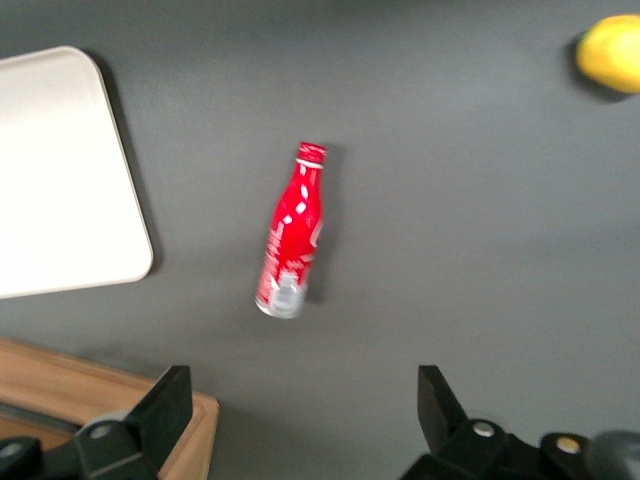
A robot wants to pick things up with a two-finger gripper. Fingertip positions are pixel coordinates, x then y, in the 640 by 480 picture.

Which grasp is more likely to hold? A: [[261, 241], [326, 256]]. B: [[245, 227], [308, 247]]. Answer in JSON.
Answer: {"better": "A", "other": "finger_hits_object"}

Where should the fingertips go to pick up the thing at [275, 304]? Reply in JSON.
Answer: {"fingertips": [[264, 222], [329, 238]]}

